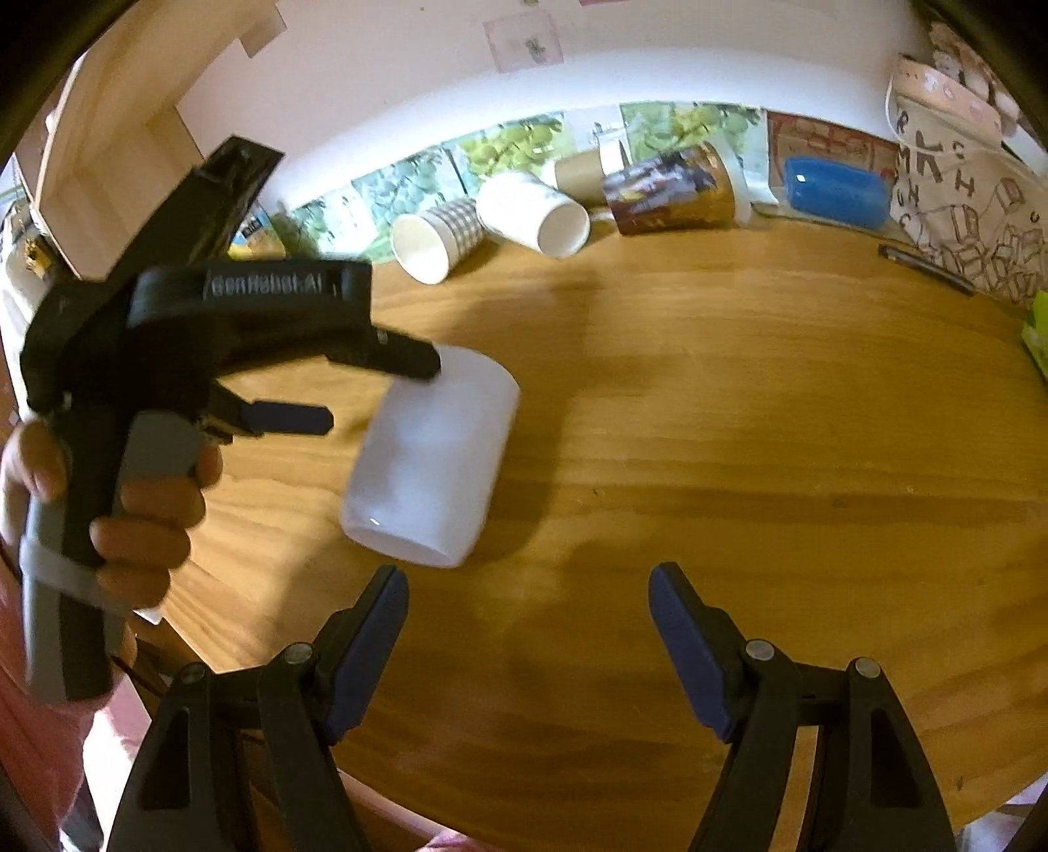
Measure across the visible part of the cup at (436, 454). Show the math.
Real span ≈ 5.8 cm
Endpoints: (366, 432), (497, 474)
Span in pixels = sqrt((497 - 366)^2 + (474 - 432)^2) = 138 px
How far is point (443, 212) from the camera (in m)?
0.299
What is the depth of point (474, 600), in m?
0.169
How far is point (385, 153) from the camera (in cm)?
37.7
